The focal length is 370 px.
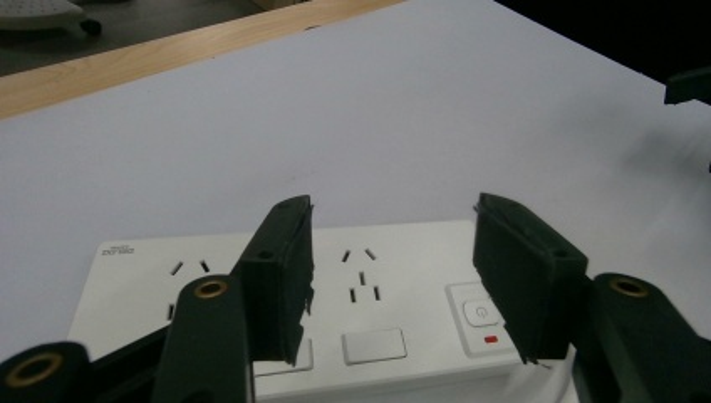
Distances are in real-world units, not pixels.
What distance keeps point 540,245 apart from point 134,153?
0.914 feet

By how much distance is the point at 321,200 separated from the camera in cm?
25.5

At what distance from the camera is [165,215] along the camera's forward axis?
0.23 metres

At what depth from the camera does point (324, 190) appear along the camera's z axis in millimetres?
261

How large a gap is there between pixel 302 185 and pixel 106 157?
0.14 meters

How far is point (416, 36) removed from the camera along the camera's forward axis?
42.4 cm

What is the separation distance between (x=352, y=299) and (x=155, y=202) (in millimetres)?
150

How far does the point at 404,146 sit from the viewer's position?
0.30m

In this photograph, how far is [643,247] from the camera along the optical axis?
259 millimetres

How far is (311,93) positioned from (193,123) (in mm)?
105

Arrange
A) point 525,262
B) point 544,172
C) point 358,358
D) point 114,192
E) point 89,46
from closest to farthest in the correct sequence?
point 525,262 → point 358,358 → point 114,192 → point 544,172 → point 89,46

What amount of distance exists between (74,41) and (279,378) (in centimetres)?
179.8

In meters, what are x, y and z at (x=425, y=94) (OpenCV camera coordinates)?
(0.066, -0.103, 0.349)

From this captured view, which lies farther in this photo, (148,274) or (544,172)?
(544,172)

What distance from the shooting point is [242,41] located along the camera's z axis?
410 millimetres

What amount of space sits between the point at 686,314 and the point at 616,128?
19.1cm

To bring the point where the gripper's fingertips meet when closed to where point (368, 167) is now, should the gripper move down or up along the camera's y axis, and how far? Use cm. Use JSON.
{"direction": "up", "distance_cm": 3.4}

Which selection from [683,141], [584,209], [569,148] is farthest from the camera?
[683,141]

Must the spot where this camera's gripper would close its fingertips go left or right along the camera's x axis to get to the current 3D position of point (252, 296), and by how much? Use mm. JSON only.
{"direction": "left", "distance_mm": 30}

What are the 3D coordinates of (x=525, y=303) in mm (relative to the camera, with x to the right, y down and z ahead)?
(36, 22, 77)

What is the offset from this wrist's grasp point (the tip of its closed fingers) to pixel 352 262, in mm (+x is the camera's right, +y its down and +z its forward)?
(-11, 26, 85)

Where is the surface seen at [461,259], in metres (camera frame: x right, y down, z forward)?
(0.061, 0.033, 0.208)

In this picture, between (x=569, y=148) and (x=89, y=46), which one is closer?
(x=569, y=148)

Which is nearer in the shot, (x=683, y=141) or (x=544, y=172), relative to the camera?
(x=544, y=172)

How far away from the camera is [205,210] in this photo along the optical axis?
24.0 cm

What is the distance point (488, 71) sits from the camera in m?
0.39

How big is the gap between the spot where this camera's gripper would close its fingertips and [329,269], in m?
0.09
